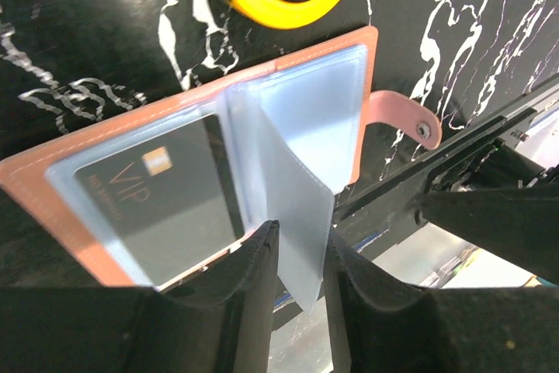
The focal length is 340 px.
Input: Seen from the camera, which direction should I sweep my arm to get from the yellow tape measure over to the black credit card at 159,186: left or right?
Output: Left.
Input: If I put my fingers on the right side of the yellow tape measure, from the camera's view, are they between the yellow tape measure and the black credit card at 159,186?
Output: No.
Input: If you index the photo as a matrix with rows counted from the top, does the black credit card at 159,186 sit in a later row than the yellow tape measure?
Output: Yes.
